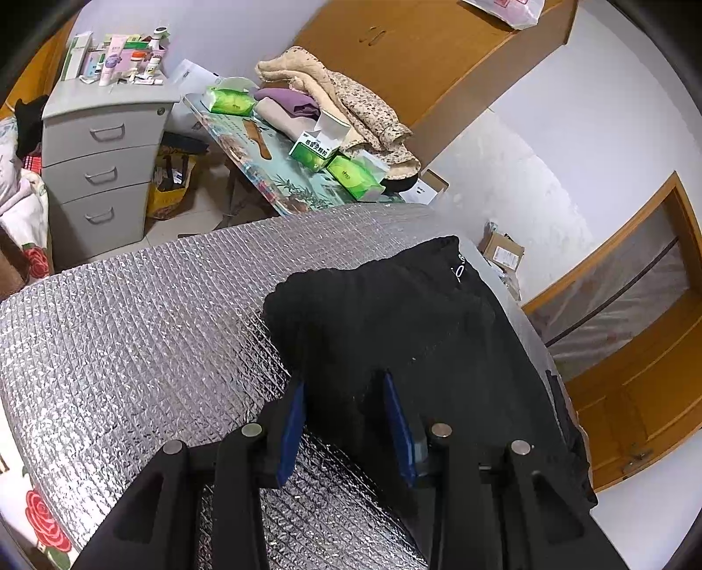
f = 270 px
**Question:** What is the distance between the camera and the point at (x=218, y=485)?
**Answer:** approx. 2.0 inches

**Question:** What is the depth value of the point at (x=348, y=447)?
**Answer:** approx. 4.5 inches

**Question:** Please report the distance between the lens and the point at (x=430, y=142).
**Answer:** approx. 40.0 inches

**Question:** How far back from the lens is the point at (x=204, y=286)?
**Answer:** approx. 5.1 inches

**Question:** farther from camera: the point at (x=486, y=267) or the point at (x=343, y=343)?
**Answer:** the point at (x=486, y=267)

